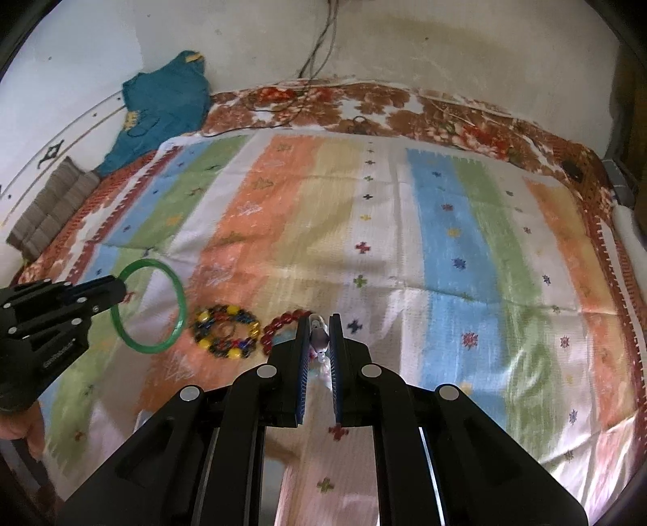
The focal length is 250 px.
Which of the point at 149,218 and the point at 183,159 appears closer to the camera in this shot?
the point at 149,218

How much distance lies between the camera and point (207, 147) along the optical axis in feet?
1.84

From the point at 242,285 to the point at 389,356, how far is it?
0.20 metres

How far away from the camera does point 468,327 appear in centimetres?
25.4

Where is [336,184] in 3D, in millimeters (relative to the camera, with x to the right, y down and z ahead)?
(24, -141, 425)

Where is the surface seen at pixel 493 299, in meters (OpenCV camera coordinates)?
(0.228, 0.047, 0.275)

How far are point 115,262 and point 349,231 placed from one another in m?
0.42

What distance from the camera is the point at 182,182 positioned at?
0.46 m

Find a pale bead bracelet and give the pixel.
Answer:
[320,338]

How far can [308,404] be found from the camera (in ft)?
0.72

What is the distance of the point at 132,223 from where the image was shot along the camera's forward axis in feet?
1.30

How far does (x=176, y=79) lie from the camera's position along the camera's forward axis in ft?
2.16

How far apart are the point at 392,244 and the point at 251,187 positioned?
0.886 feet

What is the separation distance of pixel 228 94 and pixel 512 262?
1.03m

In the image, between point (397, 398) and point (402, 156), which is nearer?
point (397, 398)

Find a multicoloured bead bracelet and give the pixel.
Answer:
(227, 332)

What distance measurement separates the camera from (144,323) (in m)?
0.27

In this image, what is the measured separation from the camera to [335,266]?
315mm

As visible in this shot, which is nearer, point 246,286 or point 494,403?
point 494,403
